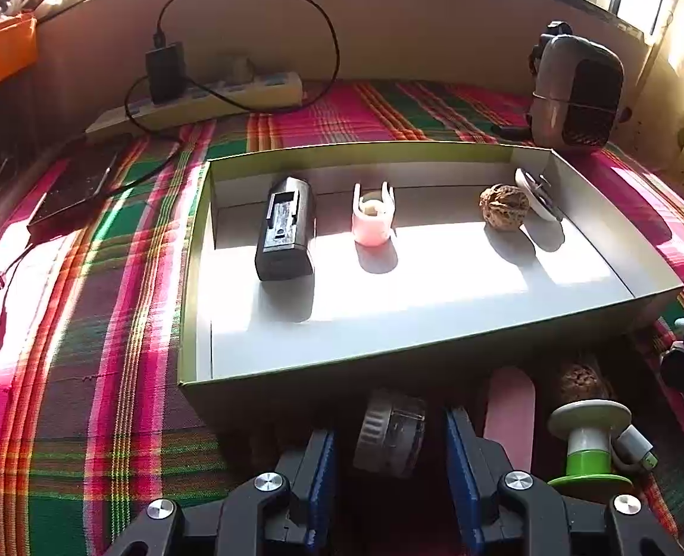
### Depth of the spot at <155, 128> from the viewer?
34.5 centimeters.

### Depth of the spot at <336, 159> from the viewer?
21.8 centimeters.

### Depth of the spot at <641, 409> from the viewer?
12.3 centimeters.

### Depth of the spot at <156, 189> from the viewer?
25.1 centimeters.

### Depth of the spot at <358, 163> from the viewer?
22.2 centimeters.

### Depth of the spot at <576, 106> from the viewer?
27.7 centimeters.

